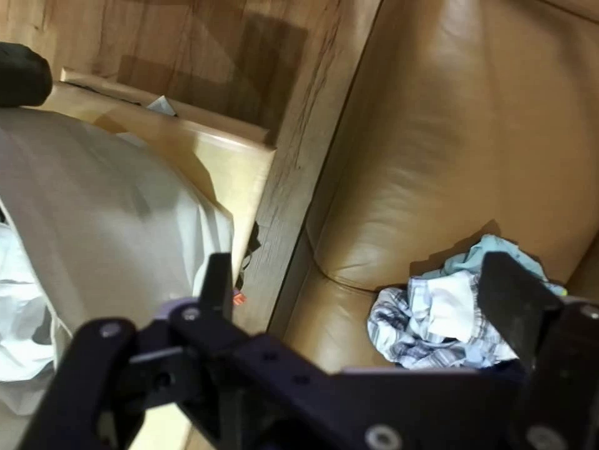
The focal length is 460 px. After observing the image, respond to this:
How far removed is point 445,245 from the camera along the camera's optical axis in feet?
2.898

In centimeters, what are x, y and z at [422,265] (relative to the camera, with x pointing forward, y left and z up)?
(89.5, -23.4, -7.7)

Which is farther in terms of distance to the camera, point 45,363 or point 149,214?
point 149,214

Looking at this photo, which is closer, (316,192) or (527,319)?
(527,319)

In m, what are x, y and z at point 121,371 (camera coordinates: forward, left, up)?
(0.096, 0.038, -0.031)

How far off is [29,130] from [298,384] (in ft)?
1.889

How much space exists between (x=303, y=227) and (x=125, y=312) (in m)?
0.782

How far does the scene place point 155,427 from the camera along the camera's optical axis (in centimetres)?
96.6

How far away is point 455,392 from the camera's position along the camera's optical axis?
0.093 meters

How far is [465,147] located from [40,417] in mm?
838

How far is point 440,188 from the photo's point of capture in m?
0.844

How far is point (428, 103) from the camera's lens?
2.643 ft

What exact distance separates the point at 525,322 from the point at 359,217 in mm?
749

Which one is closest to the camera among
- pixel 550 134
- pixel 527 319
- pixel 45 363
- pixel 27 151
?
pixel 527 319

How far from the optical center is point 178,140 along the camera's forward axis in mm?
789

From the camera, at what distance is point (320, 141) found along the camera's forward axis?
1.282 metres

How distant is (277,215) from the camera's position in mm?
1335

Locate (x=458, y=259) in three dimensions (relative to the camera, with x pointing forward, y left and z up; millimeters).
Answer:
(878, -298, -65)

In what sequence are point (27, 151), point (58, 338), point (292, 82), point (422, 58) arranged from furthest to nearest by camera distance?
1. point (292, 82)
2. point (422, 58)
3. point (27, 151)
4. point (58, 338)

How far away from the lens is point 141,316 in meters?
0.580

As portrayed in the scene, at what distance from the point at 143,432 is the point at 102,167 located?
0.626 metres

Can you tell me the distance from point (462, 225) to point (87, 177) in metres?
0.650

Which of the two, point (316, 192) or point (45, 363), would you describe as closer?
point (45, 363)
